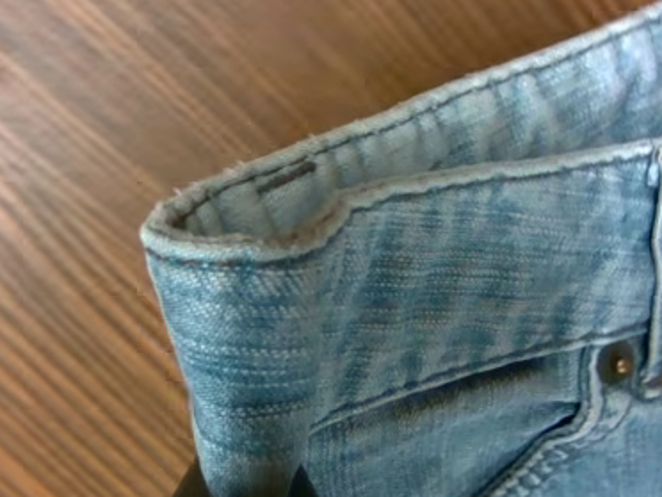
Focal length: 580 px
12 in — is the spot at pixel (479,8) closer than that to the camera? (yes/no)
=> yes
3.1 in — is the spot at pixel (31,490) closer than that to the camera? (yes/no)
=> no
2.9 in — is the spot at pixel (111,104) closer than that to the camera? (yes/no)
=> no
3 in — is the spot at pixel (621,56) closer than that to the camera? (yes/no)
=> no
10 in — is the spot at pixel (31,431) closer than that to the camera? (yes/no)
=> yes
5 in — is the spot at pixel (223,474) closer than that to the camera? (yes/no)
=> yes
